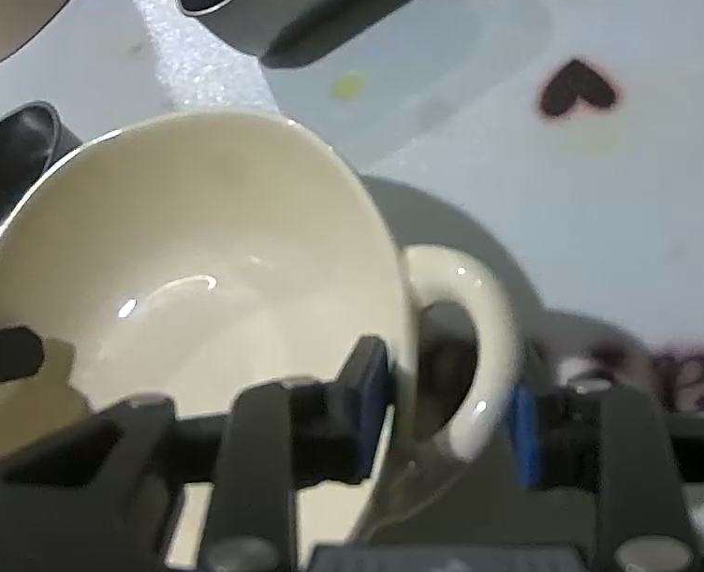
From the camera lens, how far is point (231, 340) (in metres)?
0.20

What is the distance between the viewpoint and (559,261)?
20.0cm

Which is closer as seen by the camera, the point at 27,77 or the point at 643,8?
the point at 643,8

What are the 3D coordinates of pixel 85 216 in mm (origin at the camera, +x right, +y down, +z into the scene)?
(-87, -20, 215)

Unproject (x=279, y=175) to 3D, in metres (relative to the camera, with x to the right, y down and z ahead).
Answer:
(-0.020, -0.030, 0.188)

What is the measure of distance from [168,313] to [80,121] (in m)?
0.19

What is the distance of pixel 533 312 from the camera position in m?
0.20

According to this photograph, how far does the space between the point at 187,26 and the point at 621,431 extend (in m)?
0.33

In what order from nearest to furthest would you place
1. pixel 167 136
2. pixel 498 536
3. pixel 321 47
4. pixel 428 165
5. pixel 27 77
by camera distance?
pixel 498 536 < pixel 167 136 < pixel 428 165 < pixel 321 47 < pixel 27 77

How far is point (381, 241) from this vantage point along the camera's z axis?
15.2 centimetres

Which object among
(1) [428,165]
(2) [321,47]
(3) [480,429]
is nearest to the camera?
(3) [480,429]

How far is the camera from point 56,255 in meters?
0.22

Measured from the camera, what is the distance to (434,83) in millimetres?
250

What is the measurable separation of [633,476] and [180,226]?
170 millimetres

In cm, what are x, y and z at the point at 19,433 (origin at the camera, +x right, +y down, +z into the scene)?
(-10.9, 5.0, 20.6)

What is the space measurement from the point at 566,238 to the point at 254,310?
0.10 meters

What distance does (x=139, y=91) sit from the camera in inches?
13.23

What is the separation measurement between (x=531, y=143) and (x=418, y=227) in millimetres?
47

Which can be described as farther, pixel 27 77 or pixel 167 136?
pixel 27 77

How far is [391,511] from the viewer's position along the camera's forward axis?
0.446ft

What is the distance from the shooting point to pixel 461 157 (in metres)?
0.23

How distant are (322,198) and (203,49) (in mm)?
190

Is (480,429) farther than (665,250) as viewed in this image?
No
